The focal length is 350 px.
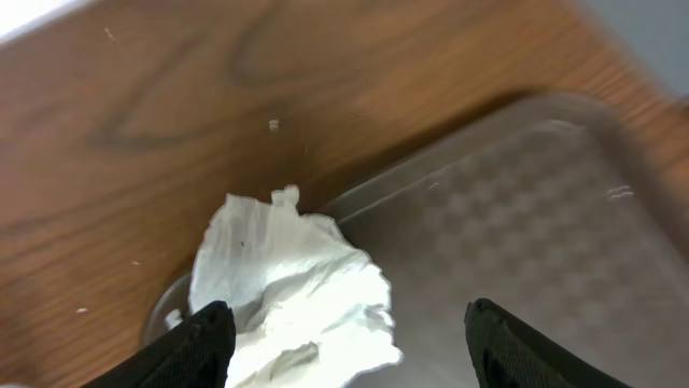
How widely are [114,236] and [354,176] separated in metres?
0.148

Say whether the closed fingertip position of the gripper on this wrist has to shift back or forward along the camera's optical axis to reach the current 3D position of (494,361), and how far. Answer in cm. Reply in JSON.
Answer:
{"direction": "back", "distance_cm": 1.8}

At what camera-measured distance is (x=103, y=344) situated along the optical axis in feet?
0.636

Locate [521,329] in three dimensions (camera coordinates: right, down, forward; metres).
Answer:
(0.036, 0.027, 0.071)

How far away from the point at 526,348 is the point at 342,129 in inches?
6.88

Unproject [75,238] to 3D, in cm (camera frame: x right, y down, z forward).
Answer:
(-16.3, 2.6, 20.8)

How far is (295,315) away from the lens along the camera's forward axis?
16.9 cm

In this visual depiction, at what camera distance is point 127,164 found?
21.7cm

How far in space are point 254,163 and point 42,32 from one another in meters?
0.180

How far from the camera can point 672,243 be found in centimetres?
20.0

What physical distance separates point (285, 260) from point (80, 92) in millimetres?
184

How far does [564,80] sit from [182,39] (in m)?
0.256

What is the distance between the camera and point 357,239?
7.97 inches

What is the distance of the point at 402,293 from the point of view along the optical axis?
19.6cm

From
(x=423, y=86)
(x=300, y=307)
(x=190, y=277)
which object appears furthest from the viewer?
(x=423, y=86)

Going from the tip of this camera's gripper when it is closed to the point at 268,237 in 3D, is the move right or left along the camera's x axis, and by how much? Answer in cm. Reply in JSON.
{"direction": "left", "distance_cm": 3.9}

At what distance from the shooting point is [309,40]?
0.234 metres

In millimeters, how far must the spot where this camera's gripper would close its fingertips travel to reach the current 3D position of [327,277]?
81

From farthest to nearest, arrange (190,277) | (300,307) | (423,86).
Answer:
1. (423,86)
2. (190,277)
3. (300,307)

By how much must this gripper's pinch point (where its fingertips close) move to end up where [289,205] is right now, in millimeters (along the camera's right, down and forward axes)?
(-29, -28, 86)

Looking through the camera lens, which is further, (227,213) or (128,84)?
(128,84)

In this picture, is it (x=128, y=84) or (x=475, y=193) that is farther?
(x=128, y=84)

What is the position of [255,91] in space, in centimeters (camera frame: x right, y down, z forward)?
(-6.0, -6.7, 22.7)

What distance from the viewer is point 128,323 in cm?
19.6

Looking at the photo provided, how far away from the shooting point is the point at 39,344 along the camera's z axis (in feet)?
0.638

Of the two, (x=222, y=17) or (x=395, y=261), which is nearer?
(x=395, y=261)

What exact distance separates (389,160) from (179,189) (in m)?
0.130
